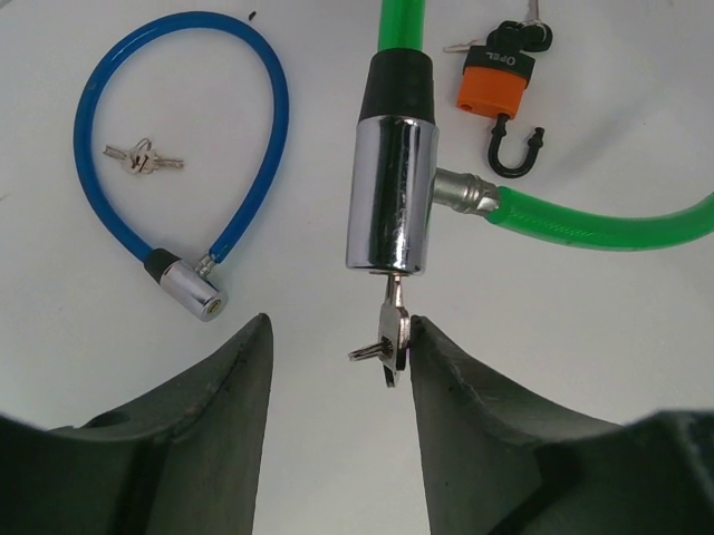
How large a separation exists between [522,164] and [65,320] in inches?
13.48

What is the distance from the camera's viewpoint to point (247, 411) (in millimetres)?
106

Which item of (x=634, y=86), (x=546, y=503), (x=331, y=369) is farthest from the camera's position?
(x=634, y=86)

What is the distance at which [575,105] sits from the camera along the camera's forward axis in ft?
1.102

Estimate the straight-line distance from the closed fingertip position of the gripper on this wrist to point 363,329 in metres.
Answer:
0.167

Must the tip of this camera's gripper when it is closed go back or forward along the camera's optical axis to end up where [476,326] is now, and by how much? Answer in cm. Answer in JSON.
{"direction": "forward", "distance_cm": 15.7}

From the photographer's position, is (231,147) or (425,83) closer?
(425,83)

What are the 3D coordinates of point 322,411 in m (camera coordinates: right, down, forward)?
(-0.022, 0.092, 0.304)

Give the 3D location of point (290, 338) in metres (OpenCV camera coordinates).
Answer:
(-0.045, 0.047, 0.319)

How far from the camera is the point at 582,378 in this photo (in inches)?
11.43

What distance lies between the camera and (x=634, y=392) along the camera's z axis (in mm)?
285

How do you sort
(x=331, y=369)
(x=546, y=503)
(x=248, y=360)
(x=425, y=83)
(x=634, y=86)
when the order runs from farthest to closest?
(x=634, y=86), (x=331, y=369), (x=425, y=83), (x=248, y=360), (x=546, y=503)

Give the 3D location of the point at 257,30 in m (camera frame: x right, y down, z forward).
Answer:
(-0.082, -0.193, 0.387)

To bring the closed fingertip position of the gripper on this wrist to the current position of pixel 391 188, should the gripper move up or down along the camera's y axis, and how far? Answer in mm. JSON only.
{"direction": "up", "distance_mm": 38}

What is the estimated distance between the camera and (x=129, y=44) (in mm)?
390

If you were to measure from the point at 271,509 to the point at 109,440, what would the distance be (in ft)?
0.926

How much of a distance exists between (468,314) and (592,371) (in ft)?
0.264

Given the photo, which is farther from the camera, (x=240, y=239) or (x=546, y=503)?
(x=240, y=239)

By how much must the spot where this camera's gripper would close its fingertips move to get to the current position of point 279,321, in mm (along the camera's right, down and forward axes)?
(-48, 18, 173)

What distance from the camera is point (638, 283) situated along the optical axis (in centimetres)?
30.1

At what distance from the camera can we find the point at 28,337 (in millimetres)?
343

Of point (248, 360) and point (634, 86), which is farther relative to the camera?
point (634, 86)

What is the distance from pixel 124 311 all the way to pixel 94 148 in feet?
0.458

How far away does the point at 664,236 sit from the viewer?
15.9 centimetres

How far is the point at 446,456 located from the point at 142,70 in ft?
1.341

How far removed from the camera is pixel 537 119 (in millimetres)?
337

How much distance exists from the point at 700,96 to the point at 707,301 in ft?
0.466
